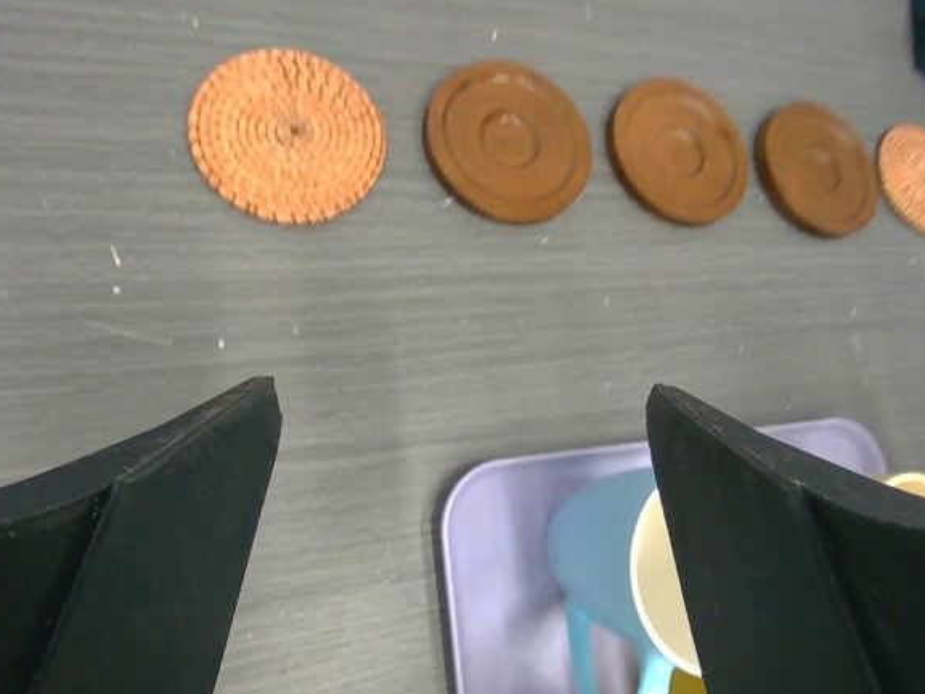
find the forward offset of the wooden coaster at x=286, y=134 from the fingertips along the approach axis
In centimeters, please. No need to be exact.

22 centimetres

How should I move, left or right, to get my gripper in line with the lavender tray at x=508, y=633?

right

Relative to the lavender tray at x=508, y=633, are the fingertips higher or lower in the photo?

higher

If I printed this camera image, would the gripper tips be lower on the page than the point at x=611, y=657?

no

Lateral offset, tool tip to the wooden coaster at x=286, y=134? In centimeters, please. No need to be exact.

left by 10 centimetres

